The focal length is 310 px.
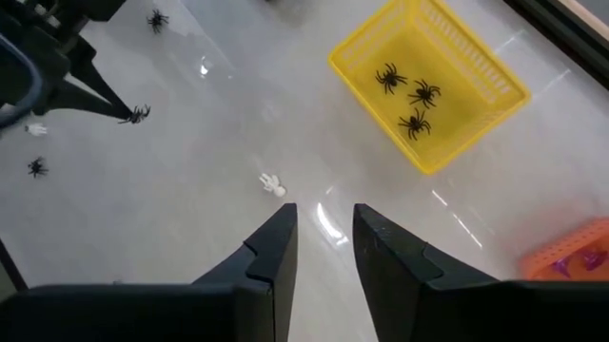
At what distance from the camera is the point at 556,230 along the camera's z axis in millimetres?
298

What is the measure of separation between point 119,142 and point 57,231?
16.8 cm

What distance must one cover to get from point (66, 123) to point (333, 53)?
41.5cm

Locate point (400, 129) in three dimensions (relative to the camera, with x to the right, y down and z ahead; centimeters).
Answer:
(10.5, -4.3, 33.4)

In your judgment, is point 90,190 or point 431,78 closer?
point 431,78

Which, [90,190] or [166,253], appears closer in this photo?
[166,253]

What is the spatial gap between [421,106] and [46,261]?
1.845 ft

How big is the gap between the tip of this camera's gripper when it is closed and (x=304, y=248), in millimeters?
260

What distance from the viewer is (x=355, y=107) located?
351mm

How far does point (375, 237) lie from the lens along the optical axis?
0.08 m

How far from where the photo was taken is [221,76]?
0.40 metres

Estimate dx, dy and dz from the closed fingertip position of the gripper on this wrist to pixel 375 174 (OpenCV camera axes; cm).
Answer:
(7.0, -1.3, 23.3)

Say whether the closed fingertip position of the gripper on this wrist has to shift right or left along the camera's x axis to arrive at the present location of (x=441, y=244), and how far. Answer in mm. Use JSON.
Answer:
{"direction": "right", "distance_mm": 134}

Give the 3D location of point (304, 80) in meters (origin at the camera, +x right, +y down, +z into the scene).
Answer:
(0.001, -0.106, 0.368)

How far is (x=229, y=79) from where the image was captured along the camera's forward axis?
0.39m

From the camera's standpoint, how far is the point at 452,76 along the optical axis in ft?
1.06

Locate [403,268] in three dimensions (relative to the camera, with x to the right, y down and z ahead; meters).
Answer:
(0.022, 0.022, 0.068)

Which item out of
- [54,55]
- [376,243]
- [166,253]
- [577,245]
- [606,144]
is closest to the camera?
[376,243]

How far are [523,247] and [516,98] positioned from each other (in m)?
0.15

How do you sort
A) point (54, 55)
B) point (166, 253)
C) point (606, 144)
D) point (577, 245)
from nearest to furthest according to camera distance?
point (54, 55) → point (577, 245) → point (606, 144) → point (166, 253)

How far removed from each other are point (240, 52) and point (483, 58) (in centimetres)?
27.1

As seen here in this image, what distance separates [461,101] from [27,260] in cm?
63.7

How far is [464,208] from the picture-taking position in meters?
0.32

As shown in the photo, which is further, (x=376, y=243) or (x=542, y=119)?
(x=542, y=119)

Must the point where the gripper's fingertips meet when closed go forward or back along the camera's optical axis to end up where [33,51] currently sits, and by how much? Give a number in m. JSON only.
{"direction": "forward", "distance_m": 0.094}

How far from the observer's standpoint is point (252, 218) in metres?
0.38

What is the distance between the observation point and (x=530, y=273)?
290mm
